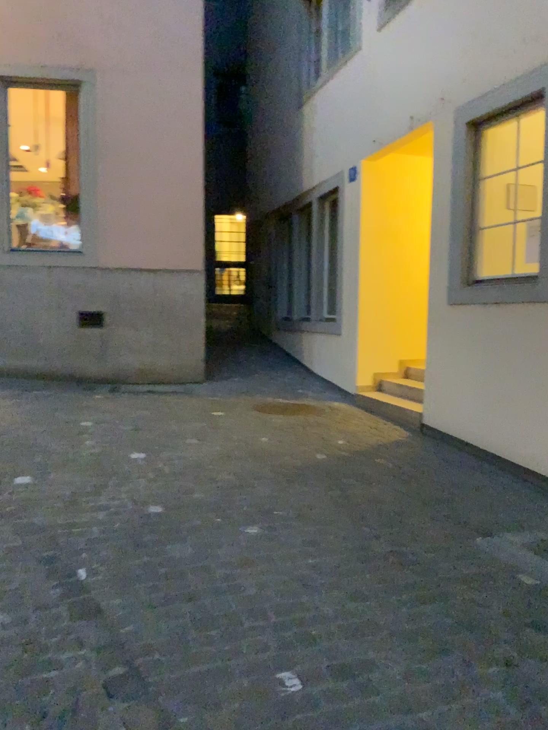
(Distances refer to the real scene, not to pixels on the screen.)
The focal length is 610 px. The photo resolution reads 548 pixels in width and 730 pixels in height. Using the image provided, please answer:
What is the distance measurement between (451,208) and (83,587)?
12.3ft

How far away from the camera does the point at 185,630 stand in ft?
7.36

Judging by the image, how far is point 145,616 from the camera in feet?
7.60

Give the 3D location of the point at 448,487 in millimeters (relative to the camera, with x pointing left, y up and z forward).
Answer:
(-1127, -840, 3904)

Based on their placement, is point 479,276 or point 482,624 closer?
point 482,624

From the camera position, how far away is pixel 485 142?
4.57 m

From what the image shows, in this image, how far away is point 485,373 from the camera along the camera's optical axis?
14.8 ft

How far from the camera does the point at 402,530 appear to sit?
127 inches

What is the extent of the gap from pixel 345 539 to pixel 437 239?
272cm

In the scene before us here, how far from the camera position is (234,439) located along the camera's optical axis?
4.68 metres

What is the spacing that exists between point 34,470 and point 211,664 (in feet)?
7.14

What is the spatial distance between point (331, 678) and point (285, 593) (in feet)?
1.87

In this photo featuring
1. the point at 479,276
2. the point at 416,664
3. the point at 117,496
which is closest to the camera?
the point at 416,664

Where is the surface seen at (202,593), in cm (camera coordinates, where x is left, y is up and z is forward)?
(29, -98, 251)

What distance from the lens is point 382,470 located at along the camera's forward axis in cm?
416

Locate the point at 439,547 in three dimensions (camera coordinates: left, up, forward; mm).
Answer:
(-836, -956, 3045)

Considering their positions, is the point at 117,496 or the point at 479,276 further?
the point at 479,276

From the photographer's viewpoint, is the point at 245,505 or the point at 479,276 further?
the point at 479,276

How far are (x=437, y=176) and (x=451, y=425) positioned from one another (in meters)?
1.97

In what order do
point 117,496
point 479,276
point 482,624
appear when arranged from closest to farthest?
point 482,624 → point 117,496 → point 479,276

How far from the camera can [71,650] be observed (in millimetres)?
2092

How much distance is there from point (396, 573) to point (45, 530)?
1.70 metres

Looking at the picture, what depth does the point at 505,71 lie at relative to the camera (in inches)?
164
